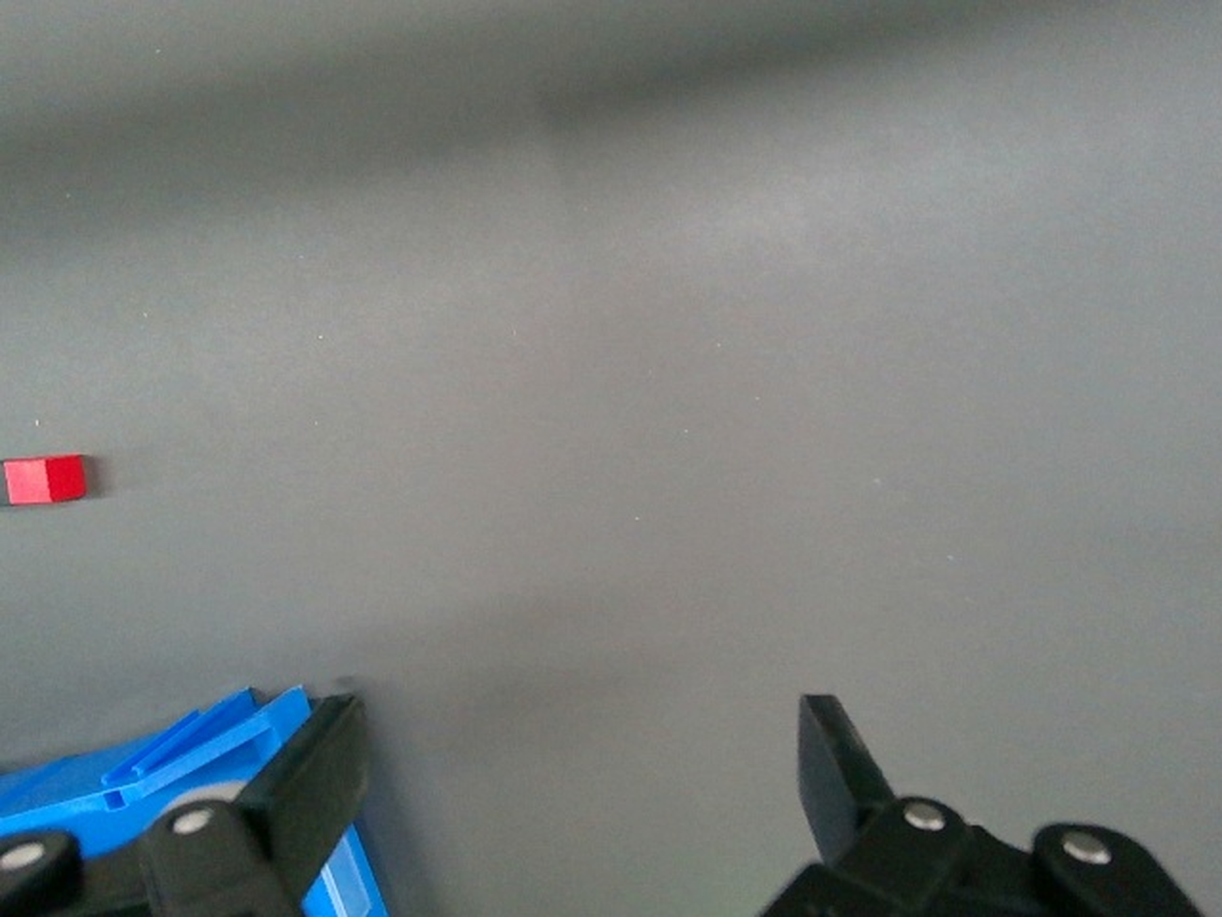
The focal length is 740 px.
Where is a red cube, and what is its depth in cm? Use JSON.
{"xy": [44, 480], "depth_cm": 59.5}
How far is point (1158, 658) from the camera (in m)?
0.59
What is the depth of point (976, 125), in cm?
54.1
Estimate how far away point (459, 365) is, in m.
0.59
